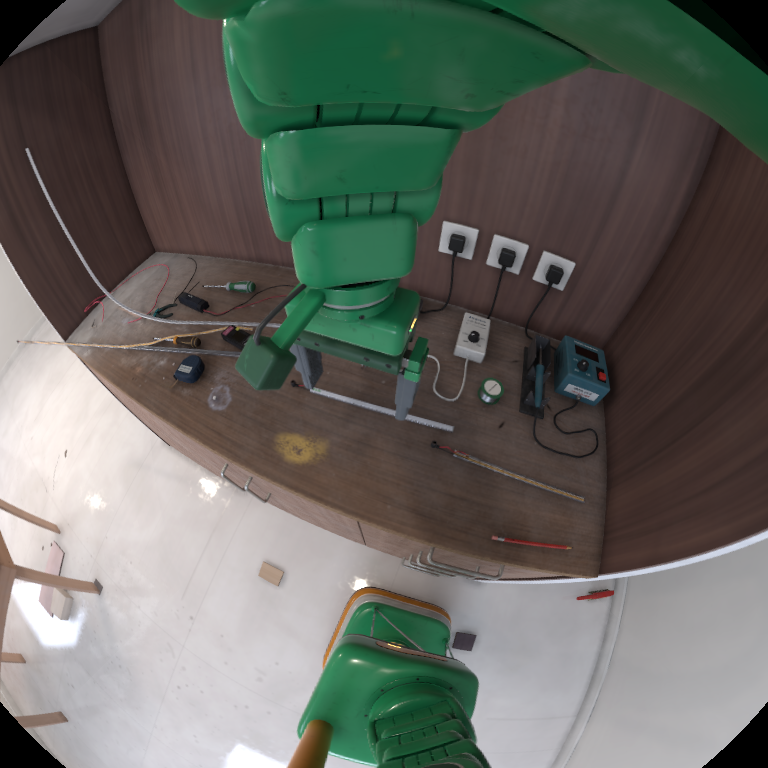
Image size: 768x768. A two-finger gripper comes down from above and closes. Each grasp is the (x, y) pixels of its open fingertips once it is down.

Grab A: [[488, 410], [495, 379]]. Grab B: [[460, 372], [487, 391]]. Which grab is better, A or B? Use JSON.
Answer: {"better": "A", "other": "finger_hits_object"}

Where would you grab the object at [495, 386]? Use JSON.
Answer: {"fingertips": [[475, 385], [503, 401]]}

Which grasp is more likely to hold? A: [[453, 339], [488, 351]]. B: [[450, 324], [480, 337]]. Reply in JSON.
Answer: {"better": "A", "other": "finger_hits_object"}

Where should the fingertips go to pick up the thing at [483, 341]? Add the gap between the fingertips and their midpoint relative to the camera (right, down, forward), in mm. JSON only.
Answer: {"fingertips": [[453, 339], [489, 350]], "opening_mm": 90, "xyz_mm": [205, -92, 683]}

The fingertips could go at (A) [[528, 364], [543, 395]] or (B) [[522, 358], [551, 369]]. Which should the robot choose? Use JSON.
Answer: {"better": "B", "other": "finger_hits_object"}

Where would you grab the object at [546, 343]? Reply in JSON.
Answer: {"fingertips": [[519, 373], [552, 386]]}

